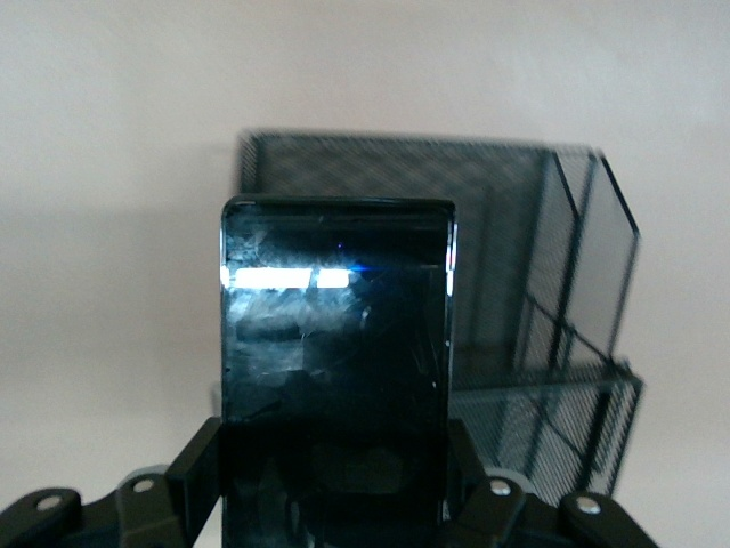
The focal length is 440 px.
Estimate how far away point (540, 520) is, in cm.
10.4
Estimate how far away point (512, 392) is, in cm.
25.1
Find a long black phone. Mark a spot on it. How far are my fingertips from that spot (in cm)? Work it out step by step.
Where the fingertips would meet: at (338, 436), depth ~ 16.4 cm
Long black phone: at (335, 285), depth ~ 13.7 cm
Forward = object depth - fingertip depth = 13.7 - 16.4 = -2.7 cm
Right of the fingertips ~ 0.1 cm
Down from the fingertips ~ -5.7 cm
Distance = sqrt(forward**2 + right**2 + down**2) = sqrt((-2.7)**2 + 0.1**2 + (-5.7)**2) = 6.3 cm
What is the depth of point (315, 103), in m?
0.330
